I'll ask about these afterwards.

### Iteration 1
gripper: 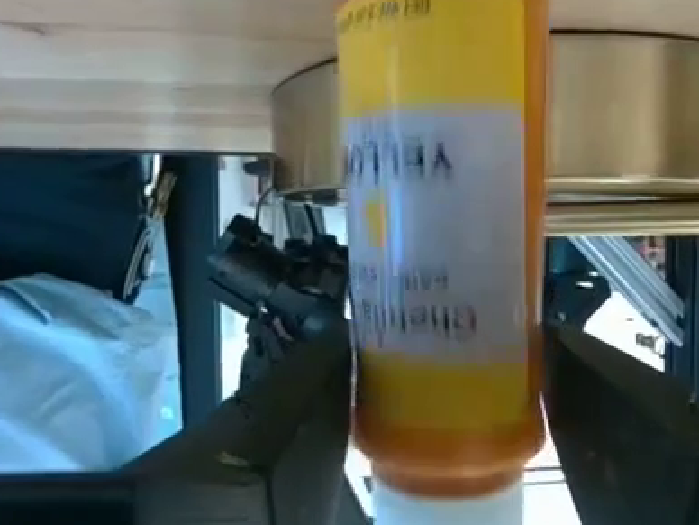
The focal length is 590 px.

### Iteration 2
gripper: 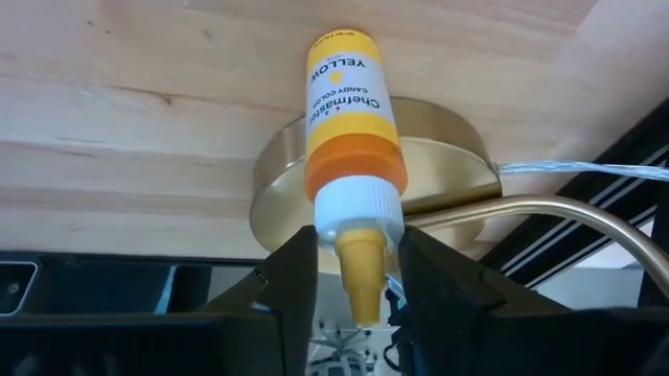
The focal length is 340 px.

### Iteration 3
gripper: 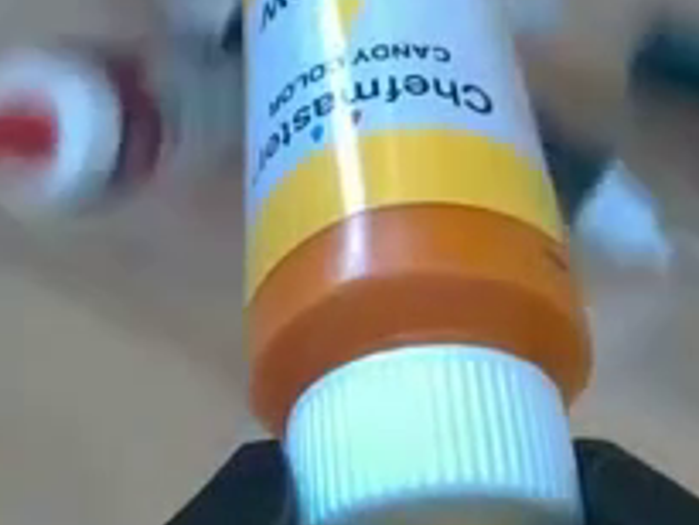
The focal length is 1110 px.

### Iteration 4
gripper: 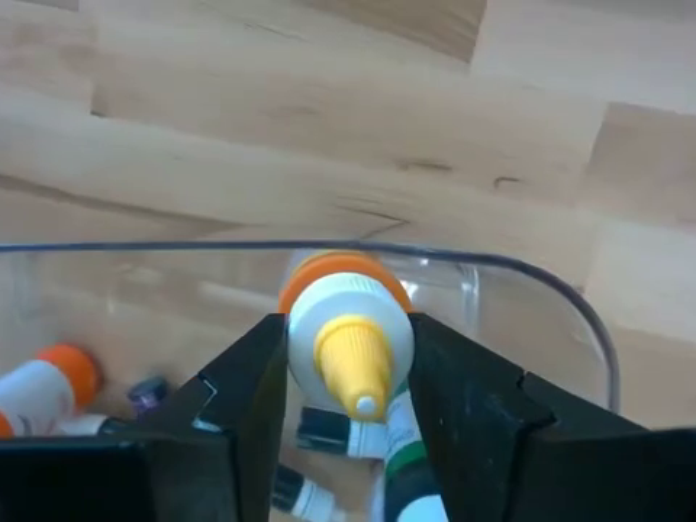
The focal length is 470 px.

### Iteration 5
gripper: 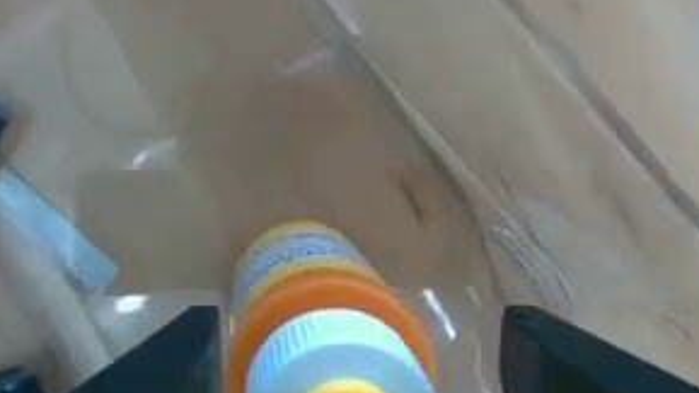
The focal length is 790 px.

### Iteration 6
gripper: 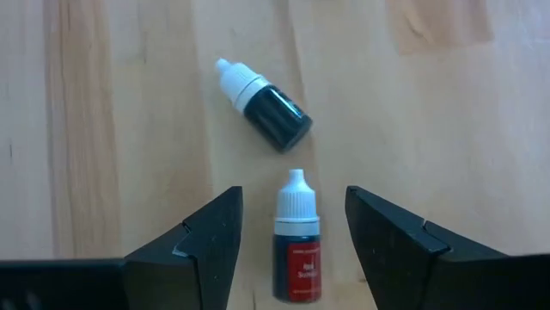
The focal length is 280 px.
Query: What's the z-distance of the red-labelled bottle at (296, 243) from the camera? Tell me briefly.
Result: I'd say 10.0 centimetres.
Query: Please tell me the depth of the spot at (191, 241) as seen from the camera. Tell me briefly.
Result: Depth: 6.5 centimetres.
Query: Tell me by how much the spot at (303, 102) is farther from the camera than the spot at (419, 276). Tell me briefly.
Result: 6.1 centimetres.
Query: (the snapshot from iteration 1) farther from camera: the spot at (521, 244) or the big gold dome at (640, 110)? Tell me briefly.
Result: The big gold dome at (640, 110) is the more distant one.
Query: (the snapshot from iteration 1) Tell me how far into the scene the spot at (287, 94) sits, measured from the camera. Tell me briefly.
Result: It's about 16.2 centimetres away.
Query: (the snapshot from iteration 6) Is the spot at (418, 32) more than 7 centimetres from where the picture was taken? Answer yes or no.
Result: yes
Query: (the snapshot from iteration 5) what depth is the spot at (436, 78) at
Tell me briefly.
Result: Roughly 20.6 centimetres from the viewpoint.
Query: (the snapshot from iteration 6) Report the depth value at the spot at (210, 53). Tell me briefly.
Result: 13.2 centimetres from the camera.
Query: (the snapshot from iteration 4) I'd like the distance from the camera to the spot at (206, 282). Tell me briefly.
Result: Around 22.3 centimetres.
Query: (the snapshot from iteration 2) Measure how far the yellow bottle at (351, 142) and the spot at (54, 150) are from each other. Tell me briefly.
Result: Roughly 19.1 centimetres.
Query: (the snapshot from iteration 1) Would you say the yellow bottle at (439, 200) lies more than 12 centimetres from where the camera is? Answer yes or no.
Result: no
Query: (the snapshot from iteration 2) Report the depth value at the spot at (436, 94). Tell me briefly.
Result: I'd estimate 17.9 centimetres.
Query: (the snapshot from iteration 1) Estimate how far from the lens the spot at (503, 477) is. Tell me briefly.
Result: It's about 8.9 centimetres away.
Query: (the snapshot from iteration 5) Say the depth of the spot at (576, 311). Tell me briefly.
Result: 21.6 centimetres.
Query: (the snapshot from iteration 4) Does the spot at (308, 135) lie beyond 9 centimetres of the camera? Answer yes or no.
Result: yes
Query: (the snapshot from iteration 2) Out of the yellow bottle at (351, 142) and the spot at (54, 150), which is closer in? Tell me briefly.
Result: The yellow bottle at (351, 142), by the look of it.
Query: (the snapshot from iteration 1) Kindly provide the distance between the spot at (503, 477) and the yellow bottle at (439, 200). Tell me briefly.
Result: My estimate is 4.4 centimetres.
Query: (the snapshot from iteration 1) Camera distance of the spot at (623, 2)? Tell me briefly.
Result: Maybe 10.0 centimetres.
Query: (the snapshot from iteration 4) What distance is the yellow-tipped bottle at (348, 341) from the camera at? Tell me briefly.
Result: It's roughly 9.2 centimetres from the lens.
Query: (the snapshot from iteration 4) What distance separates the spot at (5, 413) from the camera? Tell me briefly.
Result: I'd say 17.7 centimetres.
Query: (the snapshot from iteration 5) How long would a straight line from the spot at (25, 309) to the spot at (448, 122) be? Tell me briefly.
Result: Best guess: 11.9 centimetres.
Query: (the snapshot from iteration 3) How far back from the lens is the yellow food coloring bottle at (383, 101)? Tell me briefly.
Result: Roughly 11.4 centimetres from the viewpoint.
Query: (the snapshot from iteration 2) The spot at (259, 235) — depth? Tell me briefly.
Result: It's about 22.0 centimetres away.
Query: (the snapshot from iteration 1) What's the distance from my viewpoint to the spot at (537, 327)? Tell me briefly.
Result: Depth: 9.1 centimetres.
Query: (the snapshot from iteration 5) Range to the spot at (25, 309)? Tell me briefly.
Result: Around 19.8 centimetres.
